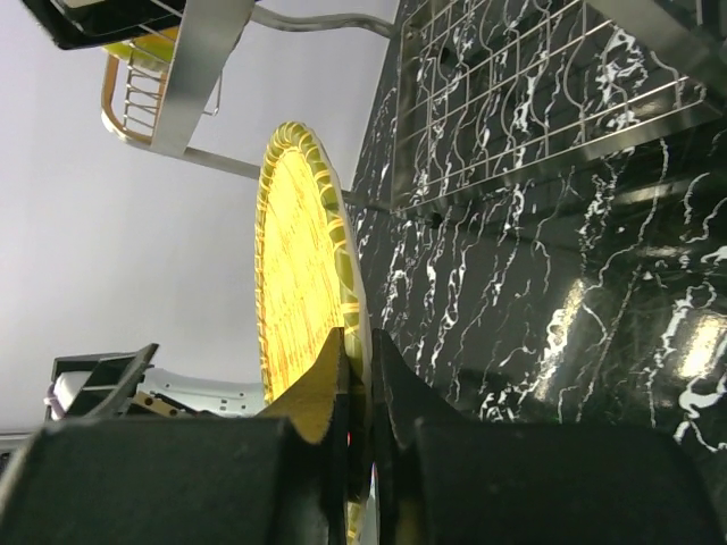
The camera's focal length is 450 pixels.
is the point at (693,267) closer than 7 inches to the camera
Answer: no
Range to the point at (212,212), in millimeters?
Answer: 854
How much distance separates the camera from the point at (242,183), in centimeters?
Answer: 86.1
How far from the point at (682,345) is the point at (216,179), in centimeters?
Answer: 76.4
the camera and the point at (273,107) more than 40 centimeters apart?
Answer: yes
